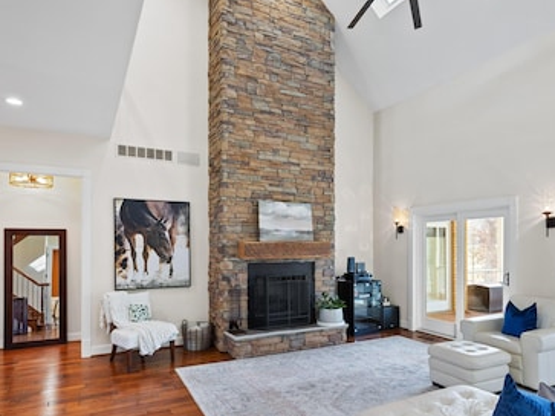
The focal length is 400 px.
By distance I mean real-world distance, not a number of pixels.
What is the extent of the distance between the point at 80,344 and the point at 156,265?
5.40 feet

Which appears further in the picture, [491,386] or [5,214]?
[5,214]

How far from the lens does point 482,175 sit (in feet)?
17.8

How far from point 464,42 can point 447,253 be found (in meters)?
3.05

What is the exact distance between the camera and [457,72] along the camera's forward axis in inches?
229

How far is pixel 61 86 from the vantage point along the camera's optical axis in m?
3.96

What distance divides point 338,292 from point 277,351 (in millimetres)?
1780

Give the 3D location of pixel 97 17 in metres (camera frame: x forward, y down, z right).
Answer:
(2.91, -1.26, -1.19)

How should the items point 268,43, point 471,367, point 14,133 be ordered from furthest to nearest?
point 268,43 → point 14,133 → point 471,367

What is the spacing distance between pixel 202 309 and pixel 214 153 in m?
2.33

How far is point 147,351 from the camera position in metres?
4.82

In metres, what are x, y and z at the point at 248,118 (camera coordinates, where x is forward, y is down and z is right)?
(5.96, -1.26, -0.39)

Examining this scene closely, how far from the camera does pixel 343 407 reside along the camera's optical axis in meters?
3.38

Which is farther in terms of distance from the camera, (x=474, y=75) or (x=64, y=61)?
(x=474, y=75)

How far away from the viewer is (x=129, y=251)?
569cm

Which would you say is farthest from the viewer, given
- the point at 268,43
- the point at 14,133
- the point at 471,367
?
the point at 268,43

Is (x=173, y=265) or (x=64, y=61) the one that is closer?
(x=64, y=61)

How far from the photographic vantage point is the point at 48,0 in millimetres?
2715

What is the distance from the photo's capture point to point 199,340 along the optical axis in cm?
556

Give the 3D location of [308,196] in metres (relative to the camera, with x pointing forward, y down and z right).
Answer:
(6.28, -0.15, 0.50)

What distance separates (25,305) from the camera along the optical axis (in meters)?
6.10

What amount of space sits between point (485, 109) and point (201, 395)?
5020 mm

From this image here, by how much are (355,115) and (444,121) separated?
185 cm
